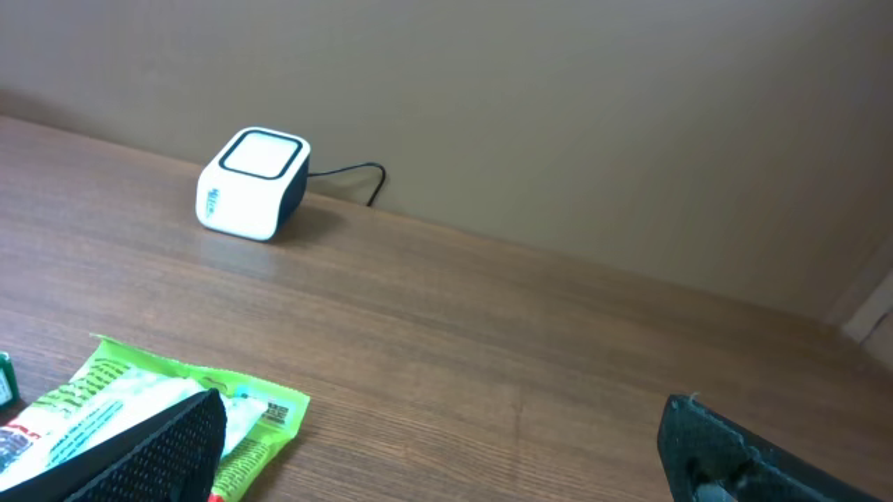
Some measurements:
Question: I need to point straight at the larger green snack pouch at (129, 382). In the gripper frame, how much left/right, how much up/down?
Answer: 17.4 cm to the left, 9.9 cm down.

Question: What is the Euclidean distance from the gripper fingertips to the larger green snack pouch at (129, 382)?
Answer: About 23.5 cm.

